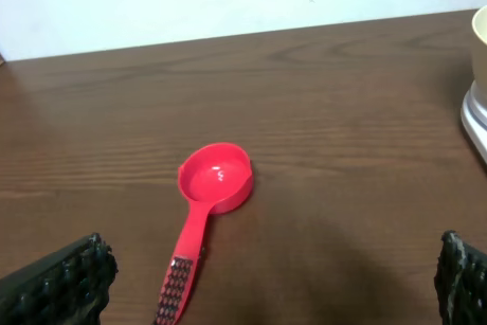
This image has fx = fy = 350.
Is the scoop at (215, 173) less than 0.1 metres from where the fingers end? Return a boolean.
false
